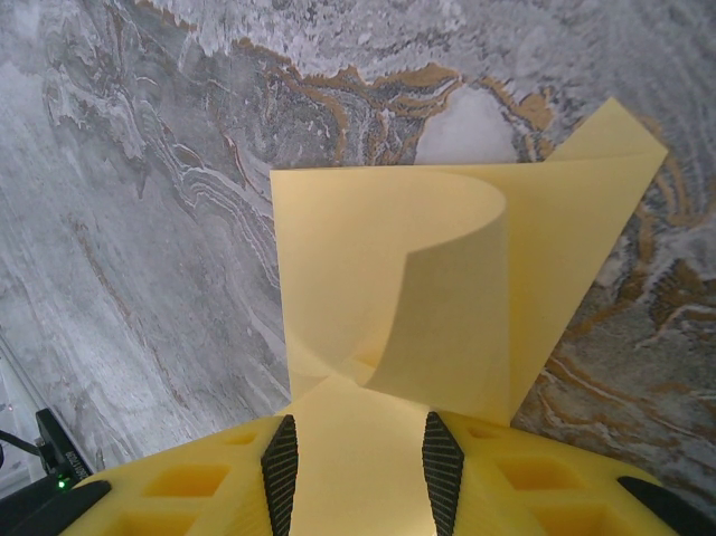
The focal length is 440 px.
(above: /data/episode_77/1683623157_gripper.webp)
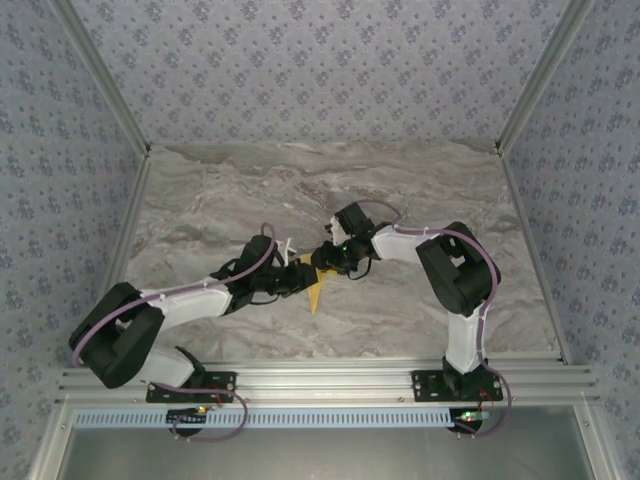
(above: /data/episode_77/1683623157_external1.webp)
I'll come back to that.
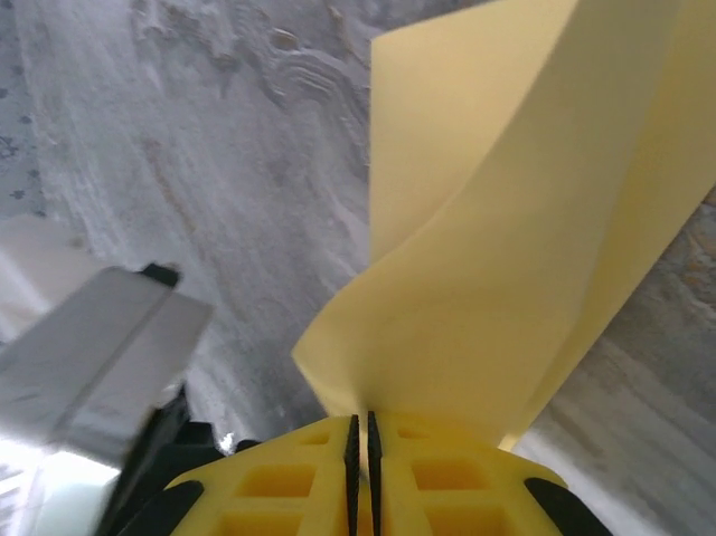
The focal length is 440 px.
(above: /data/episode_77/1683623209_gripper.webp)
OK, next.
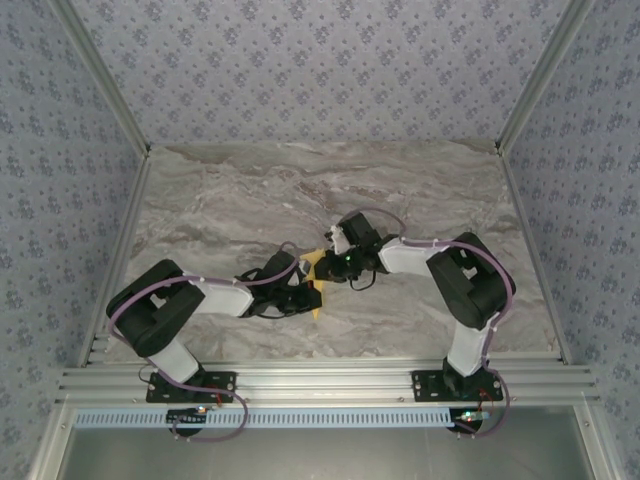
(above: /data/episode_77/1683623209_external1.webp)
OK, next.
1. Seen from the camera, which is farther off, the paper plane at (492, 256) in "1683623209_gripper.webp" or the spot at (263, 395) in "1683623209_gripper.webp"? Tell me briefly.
The spot at (263, 395) in "1683623209_gripper.webp" is further.
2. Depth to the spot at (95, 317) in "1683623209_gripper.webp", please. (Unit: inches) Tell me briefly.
Somewhere near 3 inches.
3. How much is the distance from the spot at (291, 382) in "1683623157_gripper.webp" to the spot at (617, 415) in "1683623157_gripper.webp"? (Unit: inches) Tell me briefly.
Somewhere around 3 inches.
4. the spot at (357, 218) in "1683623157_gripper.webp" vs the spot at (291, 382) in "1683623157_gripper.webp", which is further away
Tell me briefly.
The spot at (291, 382) in "1683623157_gripper.webp" is deeper.
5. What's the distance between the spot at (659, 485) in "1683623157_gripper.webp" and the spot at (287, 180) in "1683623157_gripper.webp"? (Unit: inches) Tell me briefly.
I'd say 4 inches.
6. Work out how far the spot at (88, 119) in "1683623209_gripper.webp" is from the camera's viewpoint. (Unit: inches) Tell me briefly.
Its depth is about 12 inches.
